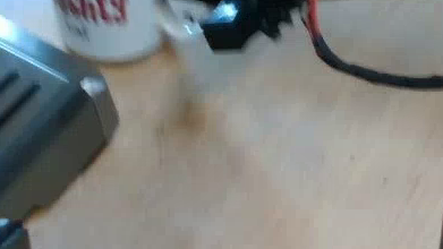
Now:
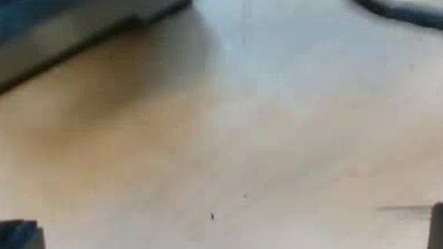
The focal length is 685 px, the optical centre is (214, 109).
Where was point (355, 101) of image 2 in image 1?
[301, 221]
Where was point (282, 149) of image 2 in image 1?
out of view
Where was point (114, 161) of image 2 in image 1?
out of view
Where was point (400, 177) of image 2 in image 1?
out of view
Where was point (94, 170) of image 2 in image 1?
out of view
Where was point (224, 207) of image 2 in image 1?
out of view
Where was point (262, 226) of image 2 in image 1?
out of view
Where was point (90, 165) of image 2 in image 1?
out of view
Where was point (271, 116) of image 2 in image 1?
out of view
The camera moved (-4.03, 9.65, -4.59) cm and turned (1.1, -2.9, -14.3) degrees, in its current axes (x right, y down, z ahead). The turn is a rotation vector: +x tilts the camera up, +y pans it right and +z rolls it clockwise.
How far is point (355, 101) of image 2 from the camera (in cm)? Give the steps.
In image 1: (301, 221)
Lens distortion: small
Corrected for the turn = (301, 221) rotated by (-1.1, 2.9, 14.3) degrees = (304, 258)
Shift in y = 258 - 101 = 157 px
Pixels from centre = 258 - 109 = 149 px
Depth = (focal length * move down - pixels from centre * move ahead) / shift = (685 * 9.65 - 149 * (-4.59)) / 157 = (6610.25 - (-683.91)) / 157 = 7294.16 / 157 = 46.5 cm
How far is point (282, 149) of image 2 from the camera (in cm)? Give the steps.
In image 1: out of view, so can't triangulate
Depth: about 42.6 cm
